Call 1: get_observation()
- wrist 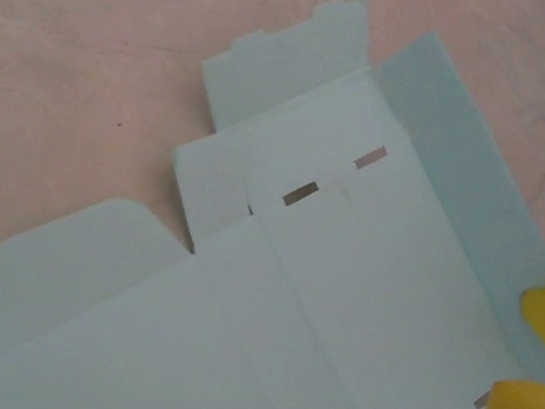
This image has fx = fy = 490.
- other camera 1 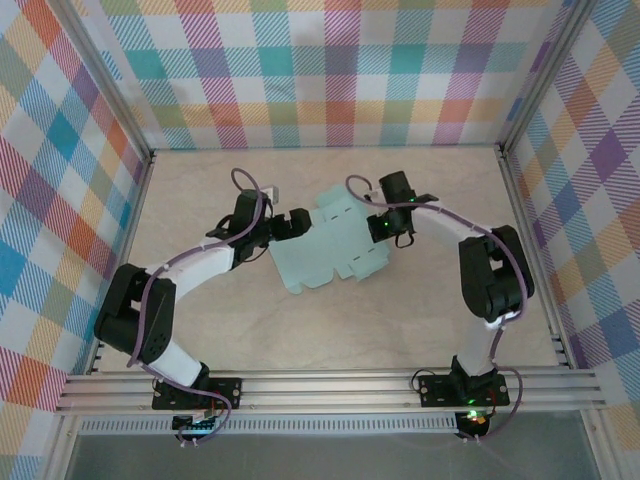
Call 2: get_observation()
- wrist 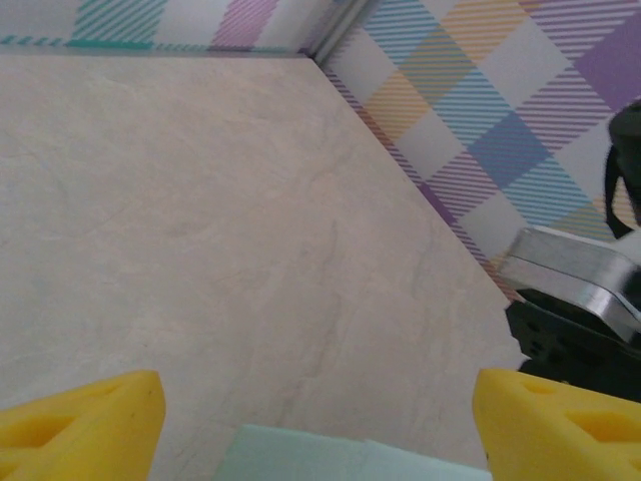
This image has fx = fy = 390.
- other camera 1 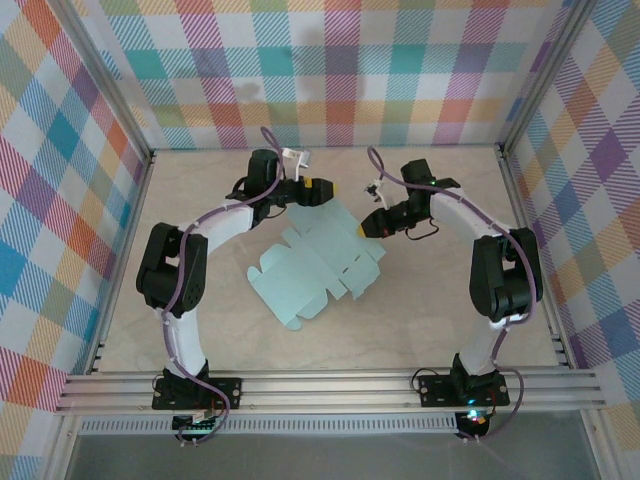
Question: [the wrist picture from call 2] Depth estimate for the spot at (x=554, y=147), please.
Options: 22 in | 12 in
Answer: 22 in

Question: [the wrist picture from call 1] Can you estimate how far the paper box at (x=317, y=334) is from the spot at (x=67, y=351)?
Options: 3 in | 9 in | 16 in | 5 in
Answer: 5 in

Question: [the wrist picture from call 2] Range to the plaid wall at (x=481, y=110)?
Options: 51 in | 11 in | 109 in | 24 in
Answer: 24 in

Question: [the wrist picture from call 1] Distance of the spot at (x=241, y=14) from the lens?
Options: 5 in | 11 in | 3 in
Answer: 11 in

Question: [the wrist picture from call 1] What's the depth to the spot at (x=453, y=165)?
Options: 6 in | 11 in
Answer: 11 in

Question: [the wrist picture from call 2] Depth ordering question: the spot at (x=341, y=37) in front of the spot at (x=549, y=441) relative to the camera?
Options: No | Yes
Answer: No

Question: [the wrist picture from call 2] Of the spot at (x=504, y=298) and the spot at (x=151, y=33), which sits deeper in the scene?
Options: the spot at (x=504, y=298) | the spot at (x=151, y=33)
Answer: the spot at (x=504, y=298)

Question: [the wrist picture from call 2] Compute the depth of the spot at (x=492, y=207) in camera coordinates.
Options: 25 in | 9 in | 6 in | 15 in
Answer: 25 in

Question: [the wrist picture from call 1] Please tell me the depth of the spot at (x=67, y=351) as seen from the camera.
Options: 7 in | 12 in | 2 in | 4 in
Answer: 7 in

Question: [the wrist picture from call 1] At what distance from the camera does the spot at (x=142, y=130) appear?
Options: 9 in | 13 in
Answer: 9 in

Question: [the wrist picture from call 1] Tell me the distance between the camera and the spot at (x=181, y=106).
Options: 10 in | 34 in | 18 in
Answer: 10 in

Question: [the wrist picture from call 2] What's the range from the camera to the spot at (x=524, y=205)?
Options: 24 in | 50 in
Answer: 24 in

